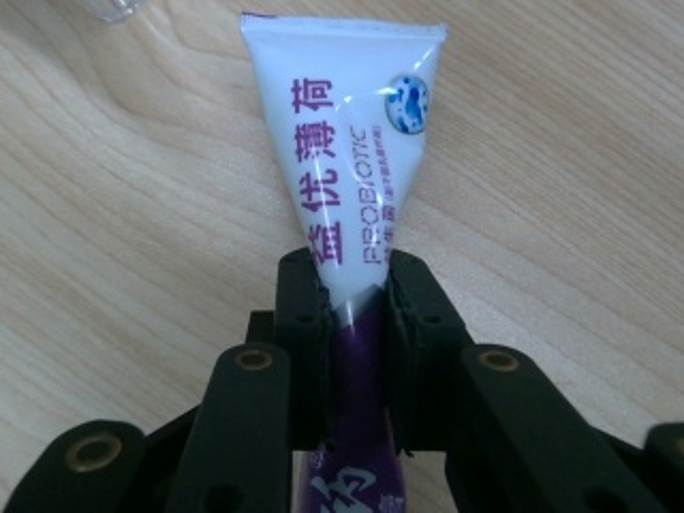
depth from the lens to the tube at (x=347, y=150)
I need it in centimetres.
Estimated at 8.8 cm.
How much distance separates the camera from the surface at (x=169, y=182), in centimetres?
Its depth is about 12.5 cm.
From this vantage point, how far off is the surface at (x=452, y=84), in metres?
Estimated at 0.131 m.
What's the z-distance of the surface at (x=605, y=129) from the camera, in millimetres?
The camera is 133 mm from the surface at (x=605, y=129).
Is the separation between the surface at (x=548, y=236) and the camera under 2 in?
no
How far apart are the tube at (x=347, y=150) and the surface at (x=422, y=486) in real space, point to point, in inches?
~3.1 in
